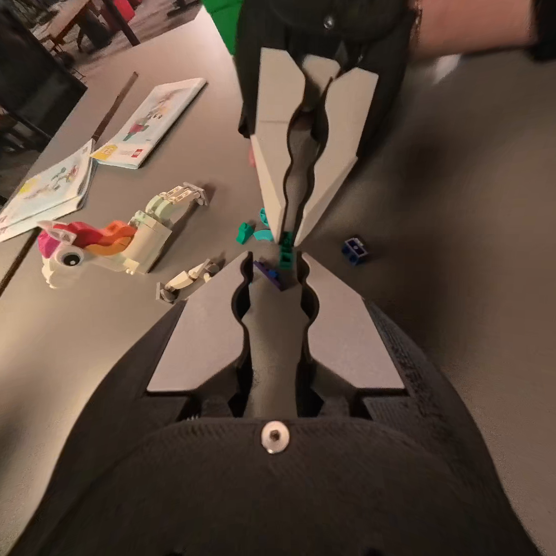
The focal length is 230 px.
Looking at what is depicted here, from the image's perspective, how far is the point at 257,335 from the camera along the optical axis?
167 millimetres

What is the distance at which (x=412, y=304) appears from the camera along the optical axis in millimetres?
142

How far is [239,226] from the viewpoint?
0.214 m

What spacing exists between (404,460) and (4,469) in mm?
315

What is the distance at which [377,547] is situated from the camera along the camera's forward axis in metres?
0.037

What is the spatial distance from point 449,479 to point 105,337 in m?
0.256

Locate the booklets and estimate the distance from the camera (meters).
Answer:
[150,123], 0.344 meters

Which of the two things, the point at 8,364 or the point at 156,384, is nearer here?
the point at 156,384

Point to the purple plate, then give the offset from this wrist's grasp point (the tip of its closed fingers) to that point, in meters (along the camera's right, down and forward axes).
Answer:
(275, 278), offset (-0.002, 0.015, 0.020)

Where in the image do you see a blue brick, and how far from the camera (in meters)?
(355, 251), 0.158 meters

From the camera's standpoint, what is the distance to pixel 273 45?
12.1cm

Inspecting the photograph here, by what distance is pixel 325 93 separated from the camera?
0.127 meters

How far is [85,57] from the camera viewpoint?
12.480ft

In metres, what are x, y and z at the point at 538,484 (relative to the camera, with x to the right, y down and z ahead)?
(0.110, 0.087, 0.099)

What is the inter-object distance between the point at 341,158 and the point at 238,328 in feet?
0.374

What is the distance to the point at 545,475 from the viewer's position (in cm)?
9.9

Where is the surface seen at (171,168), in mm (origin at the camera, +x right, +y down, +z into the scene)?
(-131, -135, 288)

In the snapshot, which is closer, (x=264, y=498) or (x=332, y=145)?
(x=264, y=498)

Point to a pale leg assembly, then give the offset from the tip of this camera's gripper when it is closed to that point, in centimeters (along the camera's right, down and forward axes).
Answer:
(186,276), offset (-7.7, 1.4, 4.4)

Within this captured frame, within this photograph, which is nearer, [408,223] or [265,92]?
[265,92]

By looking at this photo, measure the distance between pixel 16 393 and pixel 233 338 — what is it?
0.291 meters
